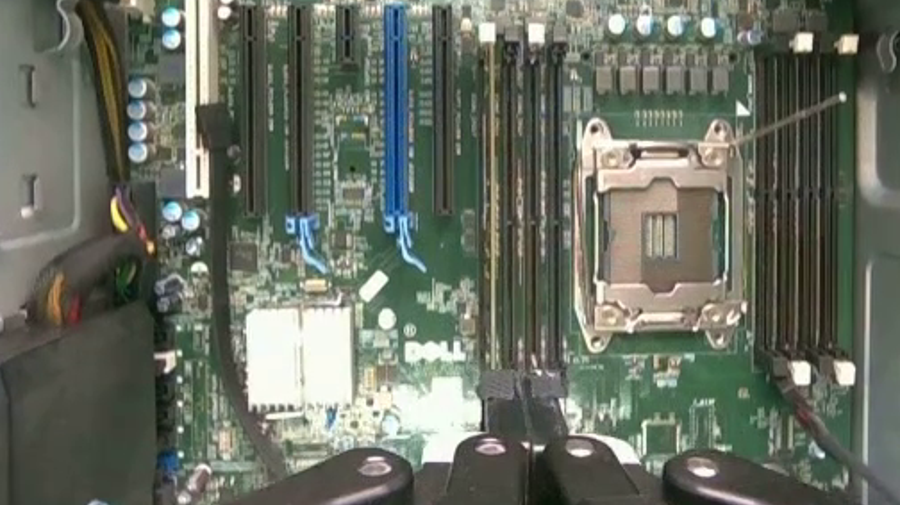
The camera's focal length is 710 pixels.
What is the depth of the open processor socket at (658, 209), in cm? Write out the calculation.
Actual size ≈ 8.4 cm
Opposite edges: (658, 141), (658, 331)
Apparent size = 331 - 141 = 190 px
Distance from the camera = focal length · actual size / apparent size = 710 · 8.4 / 190 = 31.4 cm
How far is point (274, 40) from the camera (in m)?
0.305
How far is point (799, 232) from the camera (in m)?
0.317
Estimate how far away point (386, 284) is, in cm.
30.9
